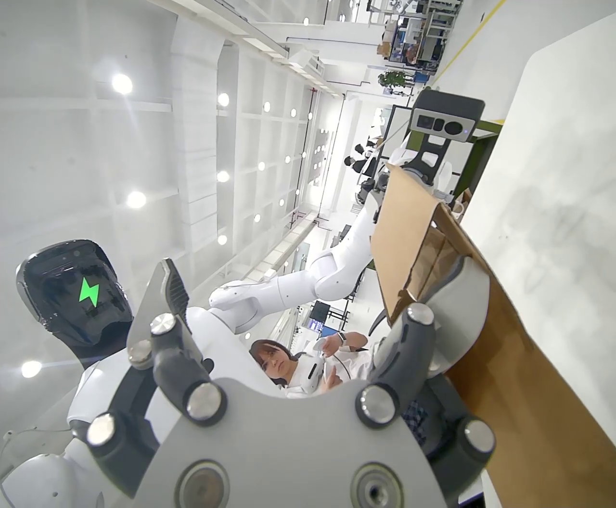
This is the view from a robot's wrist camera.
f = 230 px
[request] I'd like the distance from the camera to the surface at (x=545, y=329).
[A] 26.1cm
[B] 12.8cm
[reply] A
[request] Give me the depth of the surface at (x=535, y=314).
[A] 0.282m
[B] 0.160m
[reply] A
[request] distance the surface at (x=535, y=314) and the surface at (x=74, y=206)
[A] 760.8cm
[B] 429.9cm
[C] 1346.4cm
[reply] B
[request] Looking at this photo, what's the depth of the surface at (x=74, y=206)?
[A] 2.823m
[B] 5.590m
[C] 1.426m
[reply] A
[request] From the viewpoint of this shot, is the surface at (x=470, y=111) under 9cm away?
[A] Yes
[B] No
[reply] B
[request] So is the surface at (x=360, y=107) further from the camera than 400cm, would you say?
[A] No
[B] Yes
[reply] B
